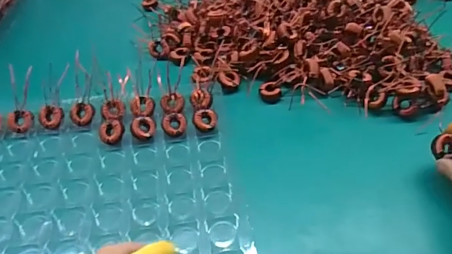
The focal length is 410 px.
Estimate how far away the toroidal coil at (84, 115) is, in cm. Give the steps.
Edge pixels: (69, 114), (94, 114)
Real size ≈ 2.8 cm
Size in pixels = 94 − 69 = 25 px
Distance from the camera = focal length × real size ÷ size in pixels = 410 × 2.8 ÷ 25 = 45.9 cm
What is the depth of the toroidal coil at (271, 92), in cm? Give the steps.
Edge pixels: (258, 92), (282, 92)
Real size ≈ 2.8 cm
Size in pixels = 282 − 258 = 24 px
Distance from the camera = focal length × real size ÷ size in pixels = 410 × 2.8 ÷ 24 = 47.8 cm
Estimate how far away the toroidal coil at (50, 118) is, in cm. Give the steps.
Edge pixels: (38, 116), (63, 116)
Real size ≈ 2.8 cm
Size in pixels = 63 − 38 = 25 px
Distance from the camera = focal length × real size ÷ size in pixels = 410 × 2.8 ÷ 25 = 45.9 cm
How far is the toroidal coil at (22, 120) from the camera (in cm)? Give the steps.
Edge pixels: (7, 121), (33, 121)
Real size ≈ 2.9 cm
Size in pixels = 33 − 7 = 26 px
Distance from the camera = focal length × real size ÷ size in pixels = 410 × 2.9 ÷ 26 = 45.7 cm
